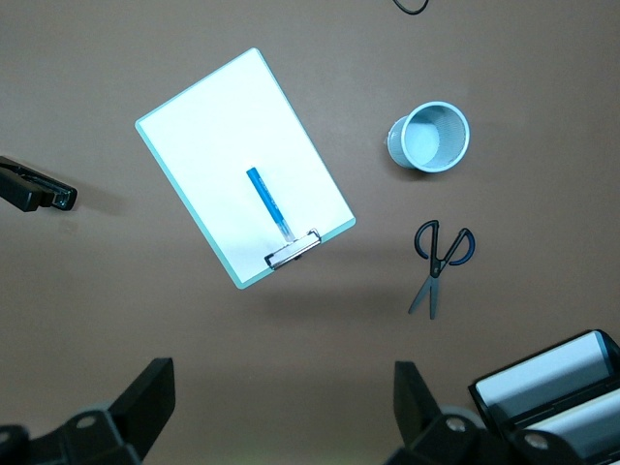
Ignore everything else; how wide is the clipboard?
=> About 0.221 m, judging by the image.
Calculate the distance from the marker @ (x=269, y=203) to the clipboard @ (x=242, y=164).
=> approx 0.076 m
